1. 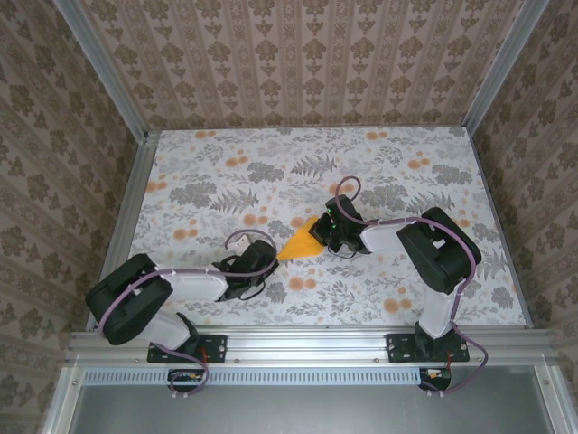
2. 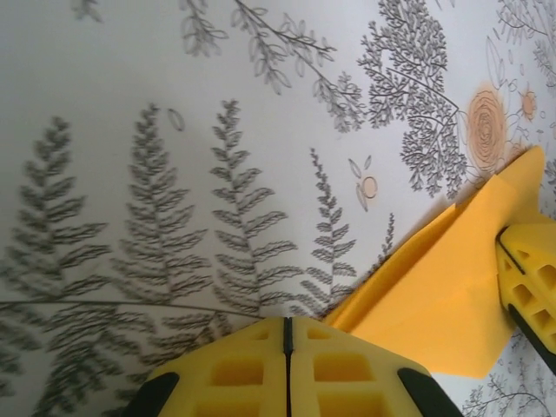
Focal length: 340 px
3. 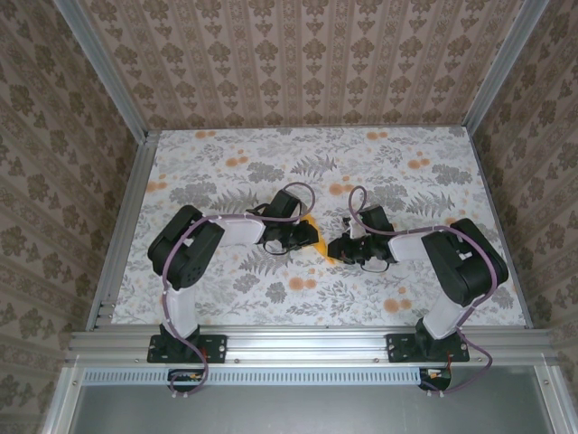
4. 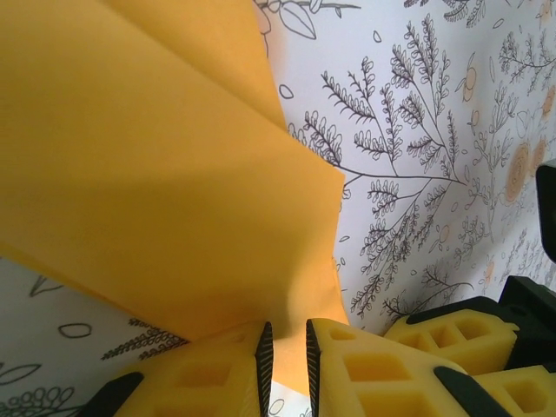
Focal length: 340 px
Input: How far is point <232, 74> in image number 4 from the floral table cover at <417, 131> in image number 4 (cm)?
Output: 8.0 centimeters
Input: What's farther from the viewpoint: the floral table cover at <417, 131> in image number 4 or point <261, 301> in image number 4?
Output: the floral table cover at <417, 131> in image number 4
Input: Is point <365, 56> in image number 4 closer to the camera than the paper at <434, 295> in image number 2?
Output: yes
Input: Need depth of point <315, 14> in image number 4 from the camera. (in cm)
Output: 8.0 centimeters
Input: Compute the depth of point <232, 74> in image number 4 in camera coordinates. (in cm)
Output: 7.0 centimeters
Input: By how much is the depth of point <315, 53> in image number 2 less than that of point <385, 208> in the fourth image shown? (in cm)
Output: 2.1 centimeters
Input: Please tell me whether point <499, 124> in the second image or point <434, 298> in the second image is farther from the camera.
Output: point <499, 124> in the second image
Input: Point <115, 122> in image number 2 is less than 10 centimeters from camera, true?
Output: yes
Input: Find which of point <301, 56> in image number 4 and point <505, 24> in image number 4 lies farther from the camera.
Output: point <505, 24> in image number 4
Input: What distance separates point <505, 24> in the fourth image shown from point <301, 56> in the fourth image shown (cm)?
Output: 12.7 centimeters
